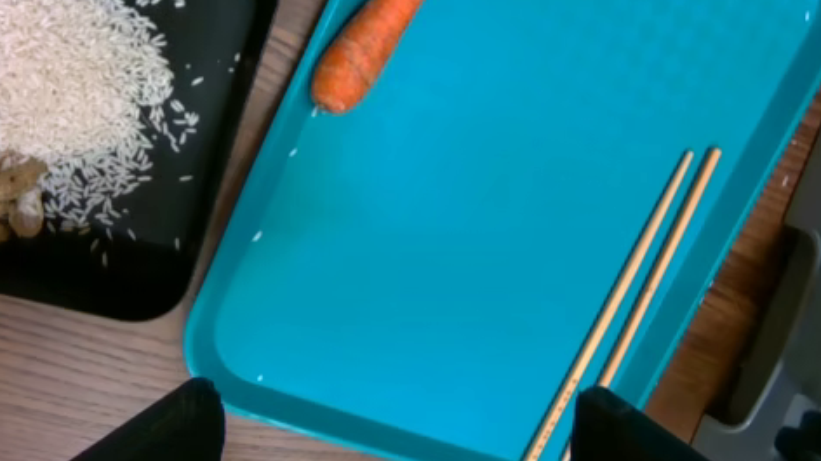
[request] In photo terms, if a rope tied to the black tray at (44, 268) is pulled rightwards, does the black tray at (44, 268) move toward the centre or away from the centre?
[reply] toward the centre
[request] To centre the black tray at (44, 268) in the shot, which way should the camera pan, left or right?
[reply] left
